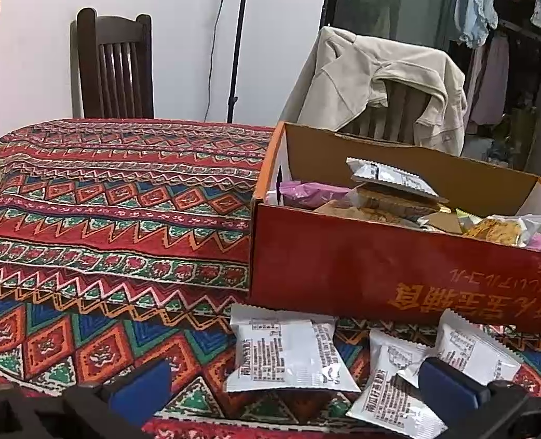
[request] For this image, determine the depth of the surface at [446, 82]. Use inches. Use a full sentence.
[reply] Measured from the camera, the surface at [446, 82] is 43.8 inches away.
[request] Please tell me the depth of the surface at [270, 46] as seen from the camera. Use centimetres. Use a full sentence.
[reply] The surface at [270, 46] appears at a camera distance of 174.1 centimetres.
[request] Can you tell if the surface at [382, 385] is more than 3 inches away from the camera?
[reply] yes
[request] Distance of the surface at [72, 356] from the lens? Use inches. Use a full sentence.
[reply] The surface at [72, 356] appears at a camera distance of 7.2 inches.
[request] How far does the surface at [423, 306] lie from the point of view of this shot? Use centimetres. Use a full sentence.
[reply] The surface at [423, 306] is at a depth of 22.8 centimetres.
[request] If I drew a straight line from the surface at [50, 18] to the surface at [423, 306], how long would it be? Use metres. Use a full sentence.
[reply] The real-world distance between the surface at [50, 18] and the surface at [423, 306] is approximately 0.794 metres.
